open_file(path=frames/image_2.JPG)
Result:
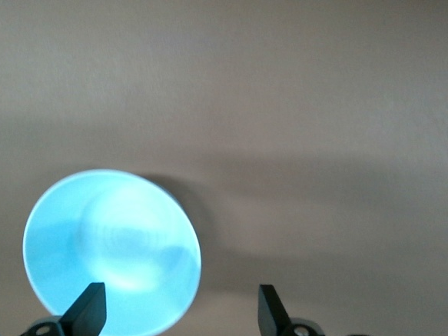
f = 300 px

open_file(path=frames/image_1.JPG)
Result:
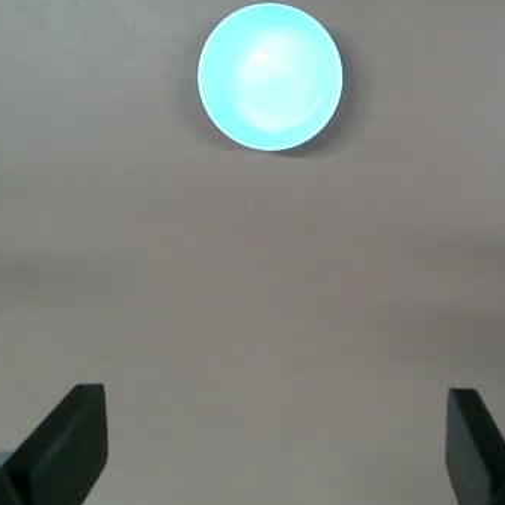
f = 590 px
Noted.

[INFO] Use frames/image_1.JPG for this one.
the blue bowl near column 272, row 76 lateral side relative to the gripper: left
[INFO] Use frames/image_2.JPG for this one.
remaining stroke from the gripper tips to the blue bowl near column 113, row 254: 7.4cm
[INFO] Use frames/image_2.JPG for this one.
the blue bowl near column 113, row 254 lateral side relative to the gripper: left
